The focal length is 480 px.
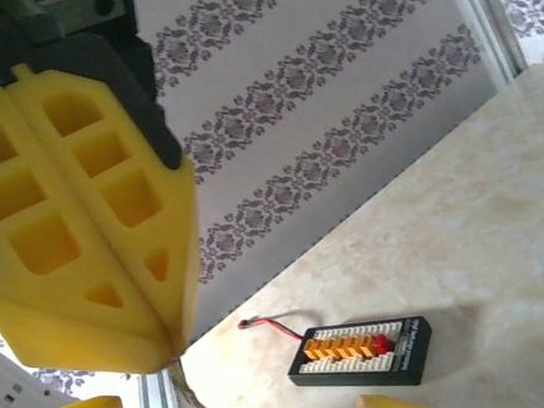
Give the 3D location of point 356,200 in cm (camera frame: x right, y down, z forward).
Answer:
(13.9, -0.4, 81.7)

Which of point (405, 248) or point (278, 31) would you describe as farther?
point (278, 31)

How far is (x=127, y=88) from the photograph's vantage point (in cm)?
10.6

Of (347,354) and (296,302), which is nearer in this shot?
(347,354)

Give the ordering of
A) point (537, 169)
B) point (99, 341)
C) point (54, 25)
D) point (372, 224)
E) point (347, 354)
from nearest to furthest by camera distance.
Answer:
point (99, 341)
point (54, 25)
point (347, 354)
point (537, 169)
point (372, 224)

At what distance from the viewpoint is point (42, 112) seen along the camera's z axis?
97 millimetres

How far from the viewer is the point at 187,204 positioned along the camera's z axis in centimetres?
9.9

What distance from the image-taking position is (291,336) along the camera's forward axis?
58.5 centimetres

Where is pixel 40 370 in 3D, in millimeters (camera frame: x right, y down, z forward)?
(-360, 260, 706)

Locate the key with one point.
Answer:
[191, 402]

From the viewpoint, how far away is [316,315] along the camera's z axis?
23.34 inches

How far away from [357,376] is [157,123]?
1.344ft

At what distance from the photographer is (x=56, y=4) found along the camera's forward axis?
0.127 metres

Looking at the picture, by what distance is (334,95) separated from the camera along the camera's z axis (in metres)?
0.767

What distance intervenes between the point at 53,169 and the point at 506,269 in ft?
1.552

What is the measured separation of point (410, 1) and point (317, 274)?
44.4 cm

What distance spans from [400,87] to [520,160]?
0.831 ft

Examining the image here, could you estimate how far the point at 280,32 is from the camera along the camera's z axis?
721mm
